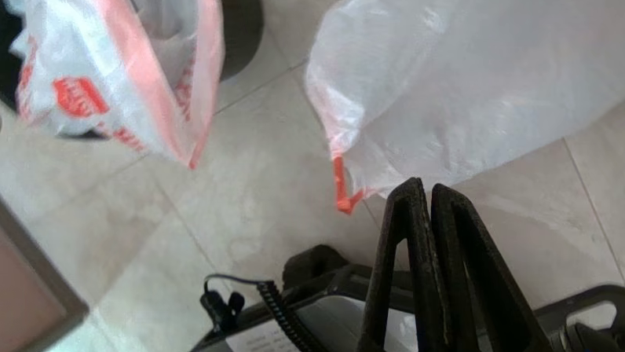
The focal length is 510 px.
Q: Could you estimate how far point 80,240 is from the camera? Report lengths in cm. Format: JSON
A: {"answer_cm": 100.1}
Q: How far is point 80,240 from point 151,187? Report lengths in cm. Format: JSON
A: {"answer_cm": 19.2}
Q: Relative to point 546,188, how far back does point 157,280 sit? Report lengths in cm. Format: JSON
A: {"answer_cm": 28.7}
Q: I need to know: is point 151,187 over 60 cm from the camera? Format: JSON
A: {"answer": true}
